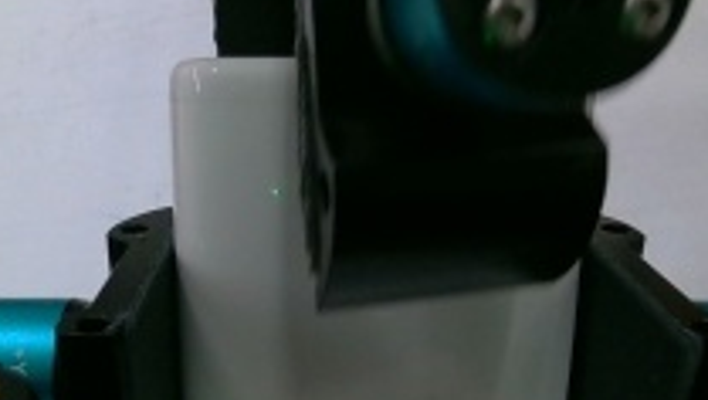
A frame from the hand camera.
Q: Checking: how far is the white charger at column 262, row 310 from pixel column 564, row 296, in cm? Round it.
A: 4
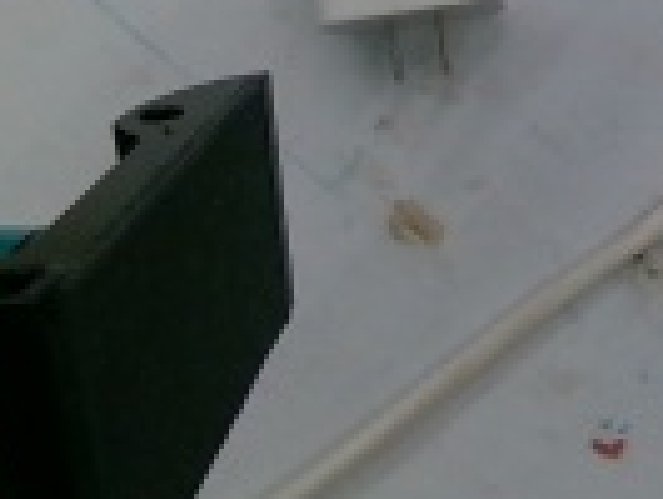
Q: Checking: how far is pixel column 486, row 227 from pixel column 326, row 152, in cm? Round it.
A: 5
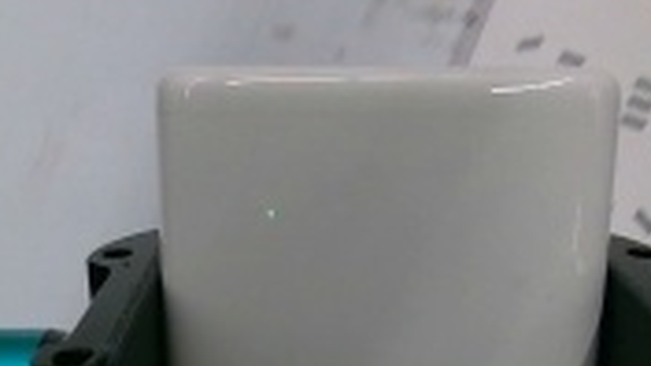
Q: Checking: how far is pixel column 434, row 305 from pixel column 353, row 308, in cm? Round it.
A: 1
